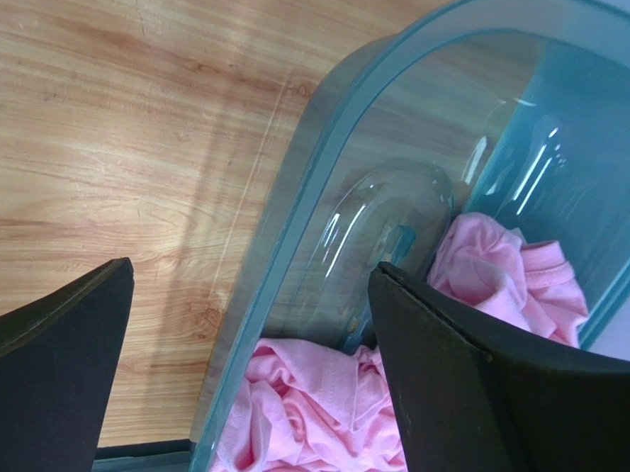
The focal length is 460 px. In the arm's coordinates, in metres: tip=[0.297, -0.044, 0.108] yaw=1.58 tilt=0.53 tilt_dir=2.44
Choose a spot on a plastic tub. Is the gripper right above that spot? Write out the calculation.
Plastic tub: at (516, 113)
Going straight down, the gripper lands at: (182, 165)
Offset right in the image: about 0.211 m
Offset up in the image: about 0.007 m
Image right, in the arm's axes = (cos(yaw), sin(yaw)) = (cos(1.58), sin(1.58)) = (-0.009, 1.000)
Image up, in the arm's axes = (-sin(yaw), cos(yaw)) = (-1.000, -0.009)
Move = offset right * image right + offset up * image up = 0.211 * (-0.009, 1.000) + 0.007 * (-1.000, -0.009) = (-0.009, 0.211) m
Goal = tip + move = (0.297, -0.044) + (-0.009, 0.211) = (0.288, 0.167) m
Length of the move = sqrt((-0.009)^2 + 0.211^2) = 0.211 m
Lined up (within 0.02 m)? 0.211 >= 0.02, so no
